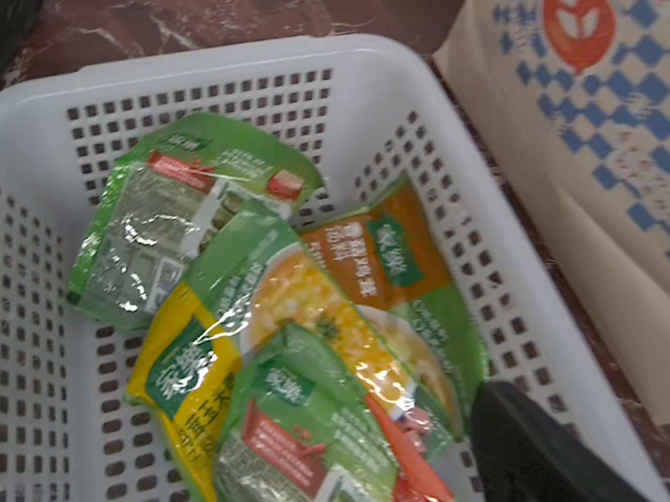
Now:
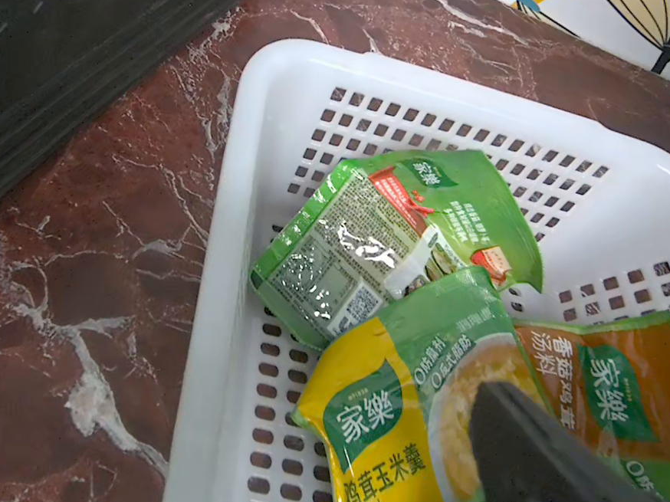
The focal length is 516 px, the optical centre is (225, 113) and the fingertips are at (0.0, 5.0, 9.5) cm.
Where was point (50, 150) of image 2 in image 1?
out of view
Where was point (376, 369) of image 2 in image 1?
[184, 327]
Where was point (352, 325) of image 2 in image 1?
[164, 297]
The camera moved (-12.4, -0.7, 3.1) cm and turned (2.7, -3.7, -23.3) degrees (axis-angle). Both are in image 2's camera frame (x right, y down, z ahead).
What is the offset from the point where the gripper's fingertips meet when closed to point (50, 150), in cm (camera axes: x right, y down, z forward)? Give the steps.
In image 1: out of view, so can't triangulate
Depth ≈ 28.8 cm
Right of the camera ≈ -9.8 cm
Down from the camera ≈ 1.9 cm
Offset = (right, down, depth) - fingertips = (-9.8, 1.9, 28.8) - (0.0, 5.0, 9.5) = (-9.8, -3.1, 19.3) cm
Between the fingers? no
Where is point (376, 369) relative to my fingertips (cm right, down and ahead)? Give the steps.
In image 1: (184, 327)
Lens distortion: small
Without the rotation = (184, 327) rotated by (-2.7, 3.7, 23.3) degrees = (129, 326)
Shift in x = 129 - 376 = -247 px
Pixels from centre = 129 - 225 = -96 px
Depth = (focal length × move right - pixels from centre × move ahead) / shift = (516 × (-12.4) - (-96) × 3.1) / (-247) = (-6398.4 - (-297.6)) / (-247) = -6100.8 / (-247) = 24.7 cm
Right of the camera ≈ 7.2 cm
Down from the camera ≈ 11.5 cm
Offset = (right, down, depth) - fingertips = (7.2, 11.5, 24.7) - (0.0, 5.0, 9.5) = (7.2, 6.5, 15.2) cm
Between the fingers? no
